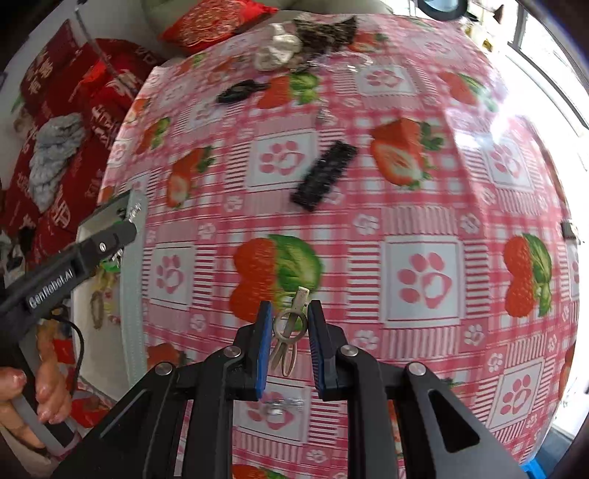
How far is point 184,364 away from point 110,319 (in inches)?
6.44

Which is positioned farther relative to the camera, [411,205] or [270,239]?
[270,239]

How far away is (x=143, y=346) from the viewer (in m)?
0.223

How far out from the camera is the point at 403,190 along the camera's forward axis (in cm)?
17.5

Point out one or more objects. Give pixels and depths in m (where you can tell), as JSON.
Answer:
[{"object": "beige ring hair clip", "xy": [290, 325]}, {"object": "black beaded clip", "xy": [324, 177], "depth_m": 0.191}]

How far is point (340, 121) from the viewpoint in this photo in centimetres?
20.9

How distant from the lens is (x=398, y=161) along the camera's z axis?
7.13 inches

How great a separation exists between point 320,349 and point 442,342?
0.134 meters

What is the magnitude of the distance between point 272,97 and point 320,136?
10.4 centimetres

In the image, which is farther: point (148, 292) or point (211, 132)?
point (211, 132)

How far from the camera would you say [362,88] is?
21.0 cm

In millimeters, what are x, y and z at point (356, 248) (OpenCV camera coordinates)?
(55, -3, 178)

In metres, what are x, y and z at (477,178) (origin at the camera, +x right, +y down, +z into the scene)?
(0.181, -0.070, 0.152)

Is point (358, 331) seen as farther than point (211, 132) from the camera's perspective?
No

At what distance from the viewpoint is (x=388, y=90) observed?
199 millimetres

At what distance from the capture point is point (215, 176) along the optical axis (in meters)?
0.240

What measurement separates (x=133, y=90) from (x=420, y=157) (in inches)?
42.26

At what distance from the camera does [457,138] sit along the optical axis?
16.5 centimetres
